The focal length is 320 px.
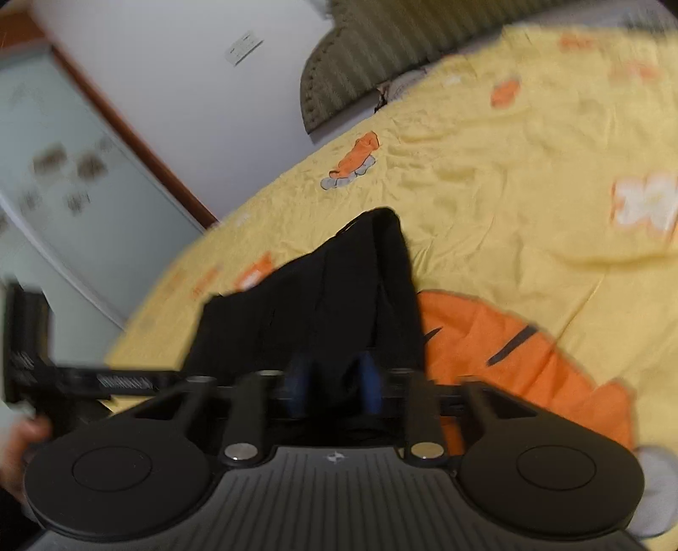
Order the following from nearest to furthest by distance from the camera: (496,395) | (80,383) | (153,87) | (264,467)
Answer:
(264,467) → (496,395) → (80,383) → (153,87)

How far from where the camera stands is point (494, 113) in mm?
288

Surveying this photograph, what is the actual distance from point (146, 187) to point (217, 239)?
3.331ft

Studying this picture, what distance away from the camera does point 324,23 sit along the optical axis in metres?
0.987

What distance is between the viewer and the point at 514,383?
113 mm

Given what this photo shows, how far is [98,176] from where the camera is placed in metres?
1.109

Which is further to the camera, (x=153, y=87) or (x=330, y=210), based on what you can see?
(x=153, y=87)

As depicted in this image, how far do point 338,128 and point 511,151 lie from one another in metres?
1.215

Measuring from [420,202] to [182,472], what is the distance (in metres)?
0.260

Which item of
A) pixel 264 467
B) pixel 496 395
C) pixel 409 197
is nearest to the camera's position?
pixel 264 467

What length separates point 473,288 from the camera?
0.163 metres

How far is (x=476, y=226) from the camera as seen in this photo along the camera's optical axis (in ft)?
0.637

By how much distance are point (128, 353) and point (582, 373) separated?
2.434ft

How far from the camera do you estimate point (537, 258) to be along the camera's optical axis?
14.4 centimetres

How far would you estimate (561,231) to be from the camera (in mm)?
143

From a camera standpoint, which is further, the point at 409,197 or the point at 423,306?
the point at 409,197

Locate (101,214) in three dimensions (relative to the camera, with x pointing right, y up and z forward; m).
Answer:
(-1.013, 0.305, 1.071)

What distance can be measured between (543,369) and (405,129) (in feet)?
1.379

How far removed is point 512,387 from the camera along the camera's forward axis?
0.113 meters

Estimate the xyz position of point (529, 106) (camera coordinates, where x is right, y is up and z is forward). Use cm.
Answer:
(20.5, 18.8, 24.8)

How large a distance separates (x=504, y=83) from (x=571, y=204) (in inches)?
12.18

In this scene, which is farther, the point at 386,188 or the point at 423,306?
the point at 386,188

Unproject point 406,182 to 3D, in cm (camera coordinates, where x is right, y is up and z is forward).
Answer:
(7.1, 10.2, 30.1)
